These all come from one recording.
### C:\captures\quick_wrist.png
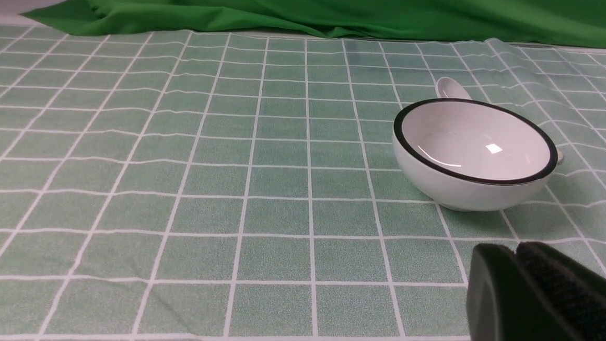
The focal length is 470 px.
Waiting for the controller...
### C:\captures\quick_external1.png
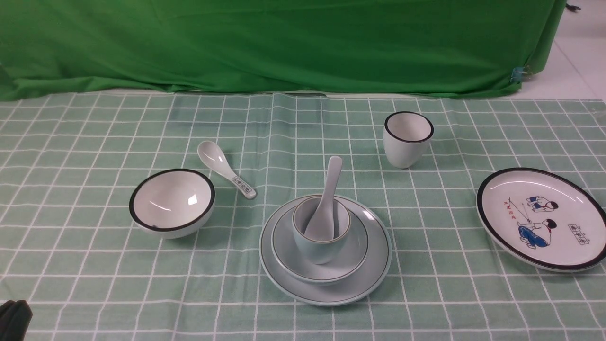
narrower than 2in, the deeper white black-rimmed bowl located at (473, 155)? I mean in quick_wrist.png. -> No.
